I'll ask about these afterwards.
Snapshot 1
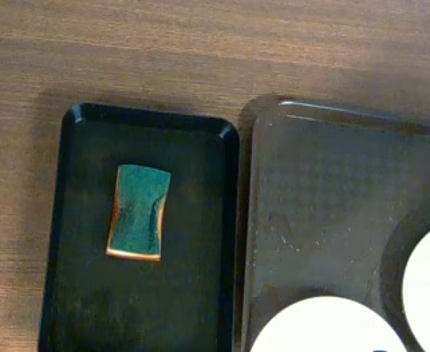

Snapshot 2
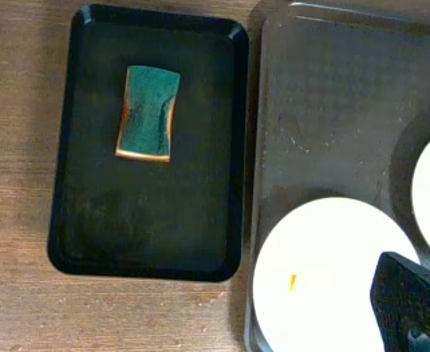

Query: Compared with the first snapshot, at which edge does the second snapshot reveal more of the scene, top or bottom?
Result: bottom
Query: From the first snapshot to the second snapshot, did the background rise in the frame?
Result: yes
